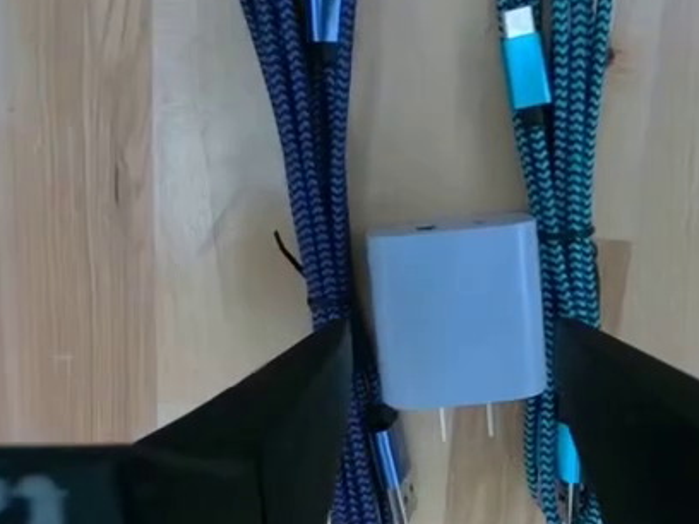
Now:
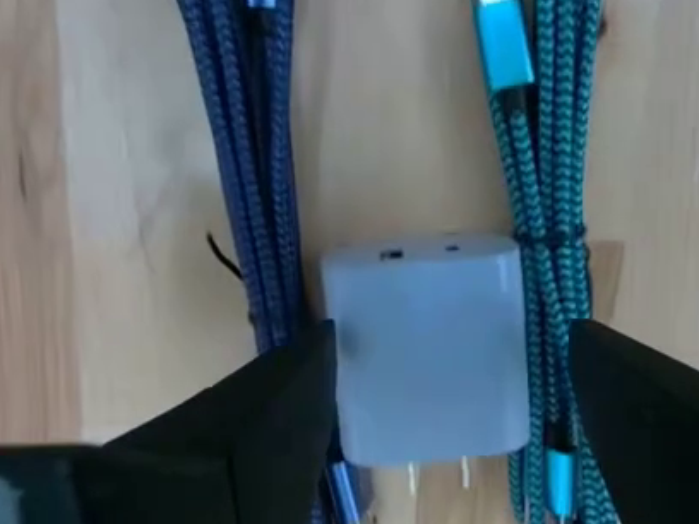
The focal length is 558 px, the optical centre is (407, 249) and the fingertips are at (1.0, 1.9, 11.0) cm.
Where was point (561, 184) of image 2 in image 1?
[572, 189]
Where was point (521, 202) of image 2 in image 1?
[538, 204]
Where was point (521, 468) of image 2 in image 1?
[536, 437]
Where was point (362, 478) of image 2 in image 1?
[400, 445]
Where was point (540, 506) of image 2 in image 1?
[550, 472]
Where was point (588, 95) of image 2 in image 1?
[597, 114]
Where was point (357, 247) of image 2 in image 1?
[397, 227]
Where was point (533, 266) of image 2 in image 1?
[548, 259]
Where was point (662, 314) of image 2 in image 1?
[666, 306]
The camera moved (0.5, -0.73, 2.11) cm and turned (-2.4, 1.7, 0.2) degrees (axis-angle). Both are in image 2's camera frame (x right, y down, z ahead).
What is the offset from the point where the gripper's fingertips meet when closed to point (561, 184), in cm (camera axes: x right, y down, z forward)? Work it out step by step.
Same point in image 1: (572, 189)
Lens distortion: small
Corrected for the turn = (572, 189) rotated by (2.4, -1.7, -0.2) degrees = (555, 165)
Parallax in y = 165 - 184 = -19 px
Pixels from centre = 165 - 249 = -84 px
Depth = (focal length × move down - pixels from centre × move ahead) / parallax = (558 × (-0.73) - (-84) × 2.11) / (-19) = (-407.34 - (-177.24)) / (-19) = -230.1 / (-19) = 12.1 cm
Right of the camera = (x - centre x) × depth / focal length = (561 - 407) × 12.1 / 558 = 3.3 cm
Down from the camera = (y - centre y) × depth / focal length = (184 - 249) × 12.1 / 558 = -1.4 cm
Offset = (right, down, depth) - fingertips = (3.3, -1.4, 12.1) - (1.0, 1.9, 11.0) = (2.3, -3.3, 1.1) cm
Between the fingers? no
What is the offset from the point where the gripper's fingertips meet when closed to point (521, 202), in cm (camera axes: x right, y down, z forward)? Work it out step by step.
Same point in image 1: (538, 204)
Lens distortion: small
Corrected for the turn = (538, 204) rotated by (2.4, -1.7, -0.2) degrees = (521, 180)
Parallax in y = 180 - 202 = -22 px
Pixels from centre = 180 - 249 = -69 px
Depth = (focal length × move down - pixels from centre × move ahead) / parallax = (558 × (-0.73) - (-69) × 2.11) / (-22) = (-407.34 - (-145.59)) / (-22) = -261.75 / (-22) = 11.9 cm
Right of the camera = (x - centre x) × depth / focal length = (521 - 407) × 11.9 / 558 = 2.4 cm
Down from the camera = (y - centre y) × depth / focal length = (202 - 249) × 11.9 / 558 = -1.0 cm
Offset = (right, down, depth) - fingertips = (2.4, -1.0, 11.9) - (1.0, 1.9, 11.0) = (1.4, -2.9, 0.9) cm
Between the fingers? no
